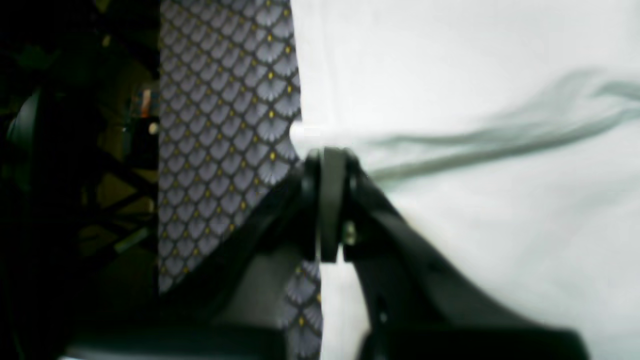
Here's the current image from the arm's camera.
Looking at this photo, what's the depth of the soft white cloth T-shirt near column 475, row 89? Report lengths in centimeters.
15.7 cm

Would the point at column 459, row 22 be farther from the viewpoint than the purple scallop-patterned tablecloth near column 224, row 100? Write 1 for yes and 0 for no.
0

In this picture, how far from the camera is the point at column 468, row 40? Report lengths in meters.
0.161 m

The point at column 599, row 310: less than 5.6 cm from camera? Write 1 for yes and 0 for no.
0

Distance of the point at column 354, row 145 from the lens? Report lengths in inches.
7.7 in

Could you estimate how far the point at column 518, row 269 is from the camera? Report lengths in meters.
0.138 m

